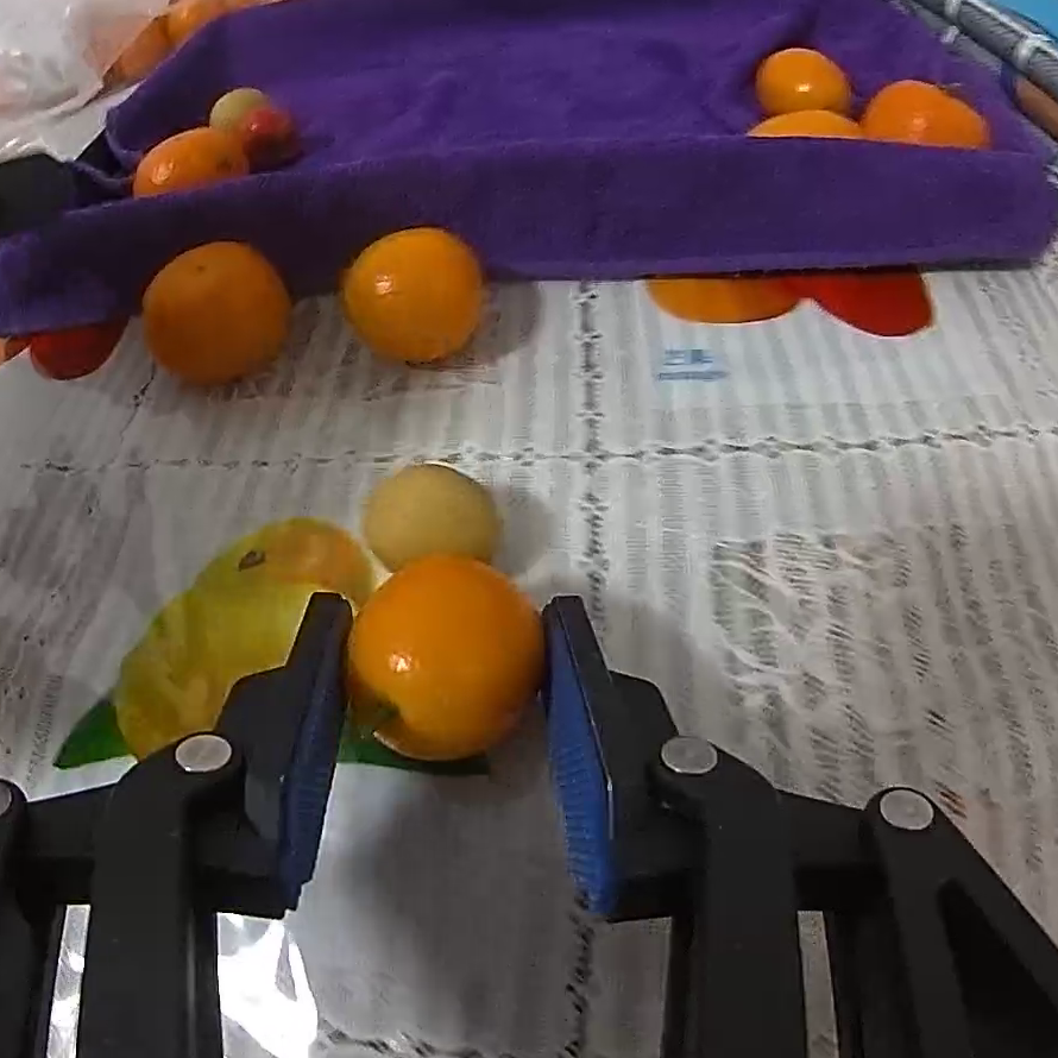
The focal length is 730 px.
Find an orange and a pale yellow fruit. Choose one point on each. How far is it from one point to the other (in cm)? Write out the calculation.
Orange: pixel (445, 654), depth: about 10.0 cm
Pale yellow fruit: pixel (433, 515), depth: about 13.2 cm
Offset in the image plane: about 1.6 cm
Depth offset = 13.2 - 10.0 = 3.2 cm
Straight-line distance = sqrt(offset in the image plane^2 + depth offset^2) = sqrt(1.6^2 + 3.2^2) = 3.6 cm
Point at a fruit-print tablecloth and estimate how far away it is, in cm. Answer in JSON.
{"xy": [849, 479], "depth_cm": 13.9}
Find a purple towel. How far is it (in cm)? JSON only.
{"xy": [552, 99], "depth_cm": 26.1}
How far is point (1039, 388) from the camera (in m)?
0.142
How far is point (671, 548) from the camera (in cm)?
13.8
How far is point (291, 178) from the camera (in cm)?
18.8
